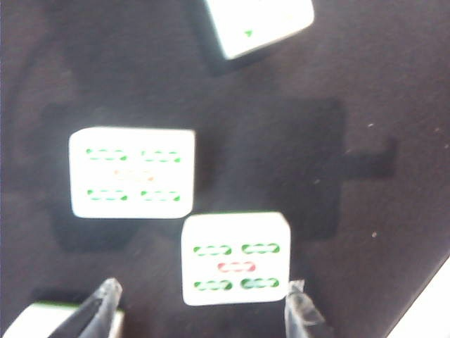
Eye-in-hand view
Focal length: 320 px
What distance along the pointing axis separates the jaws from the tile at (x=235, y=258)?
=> 3.4 cm.
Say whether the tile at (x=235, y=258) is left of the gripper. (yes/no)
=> No.
